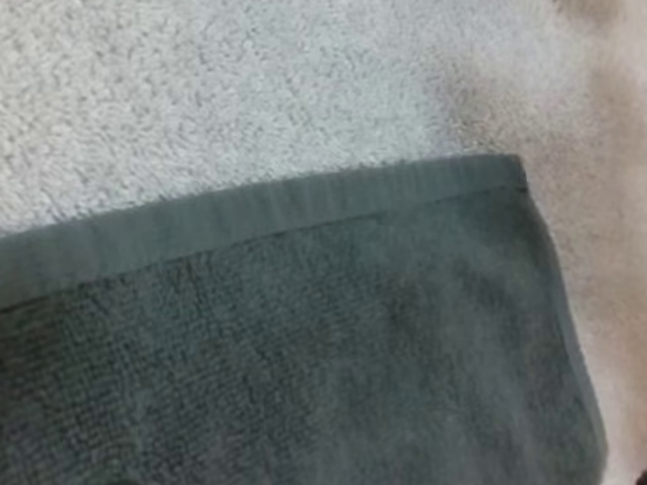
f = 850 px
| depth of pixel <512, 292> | 327 millimetres. |
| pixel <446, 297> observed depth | 289 millimetres. |
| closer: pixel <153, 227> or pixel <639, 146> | Pixel <153, 227>. |
